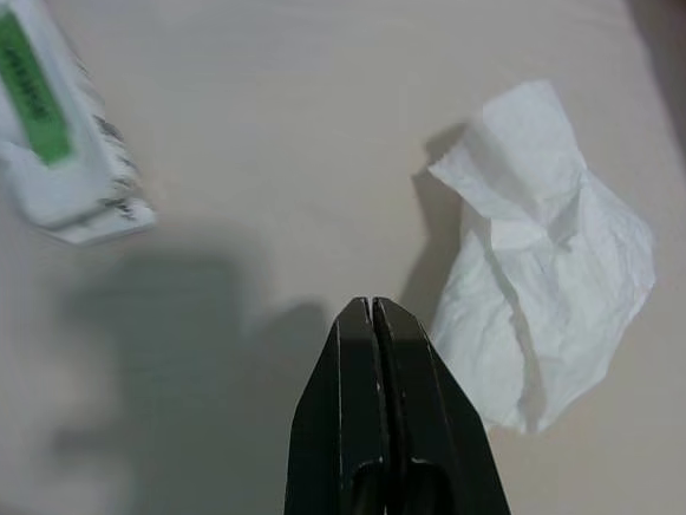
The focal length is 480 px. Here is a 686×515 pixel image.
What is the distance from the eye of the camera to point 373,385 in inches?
2.91

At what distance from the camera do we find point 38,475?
15.5 cm

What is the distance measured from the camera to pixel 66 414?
0.158 meters

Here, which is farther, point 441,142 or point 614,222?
point 441,142

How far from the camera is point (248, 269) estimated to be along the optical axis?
0.571 ft

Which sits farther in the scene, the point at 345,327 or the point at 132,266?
the point at 132,266

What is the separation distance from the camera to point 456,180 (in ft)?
0.548

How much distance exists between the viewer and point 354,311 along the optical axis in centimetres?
9.4

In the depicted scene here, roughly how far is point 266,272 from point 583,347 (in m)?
0.105

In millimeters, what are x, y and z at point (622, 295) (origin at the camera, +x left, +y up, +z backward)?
(-86, -12, -149)

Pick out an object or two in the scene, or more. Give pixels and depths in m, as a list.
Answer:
- crumpled tissue (544, 292): 0.140 m

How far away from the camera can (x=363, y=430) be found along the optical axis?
2.62 inches

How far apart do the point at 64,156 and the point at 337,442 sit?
148 millimetres

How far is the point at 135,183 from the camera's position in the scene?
6.41 inches

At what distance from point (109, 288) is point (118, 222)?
0.082 ft

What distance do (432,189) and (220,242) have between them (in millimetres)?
84

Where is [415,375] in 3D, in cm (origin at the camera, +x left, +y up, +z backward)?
(-1.1, -1.8, -7.6)
